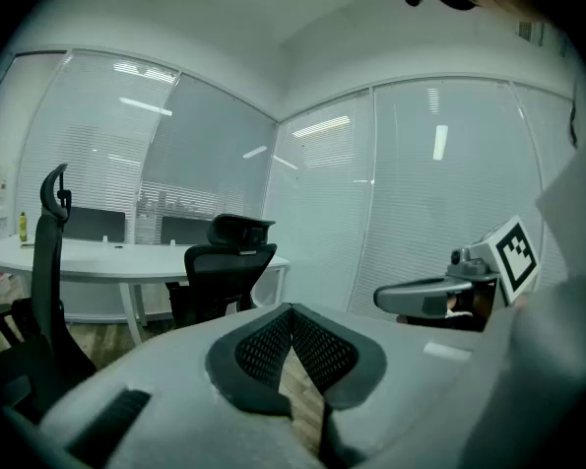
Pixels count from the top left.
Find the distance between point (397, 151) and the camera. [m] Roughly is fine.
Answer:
0.84 meters, roughly.
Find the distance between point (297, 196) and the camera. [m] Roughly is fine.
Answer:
1.42 meters, roughly.
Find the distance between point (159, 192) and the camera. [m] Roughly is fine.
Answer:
0.97 meters, roughly.
